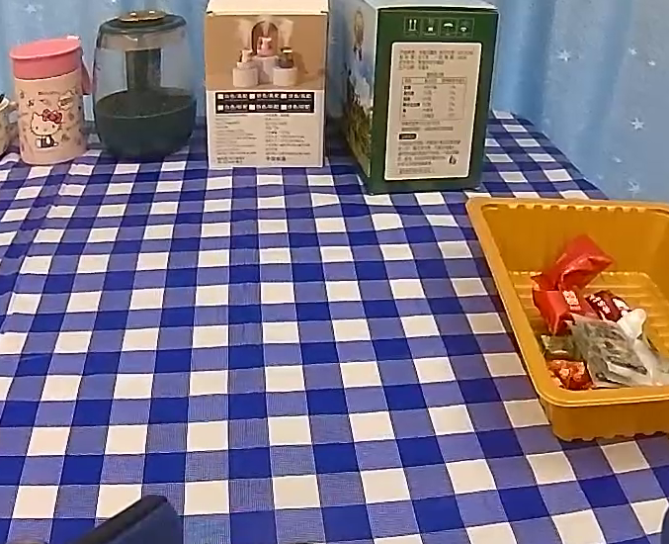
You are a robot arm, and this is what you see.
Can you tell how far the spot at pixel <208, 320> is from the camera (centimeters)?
58.4 centimeters
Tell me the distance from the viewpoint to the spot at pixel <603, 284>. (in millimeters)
643 millimeters
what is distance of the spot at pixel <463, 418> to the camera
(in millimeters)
496 millimeters
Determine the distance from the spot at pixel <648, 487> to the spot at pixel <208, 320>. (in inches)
13.9 inches
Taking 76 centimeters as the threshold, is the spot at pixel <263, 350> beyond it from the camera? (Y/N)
N
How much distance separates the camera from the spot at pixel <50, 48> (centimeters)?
80.7 centimeters
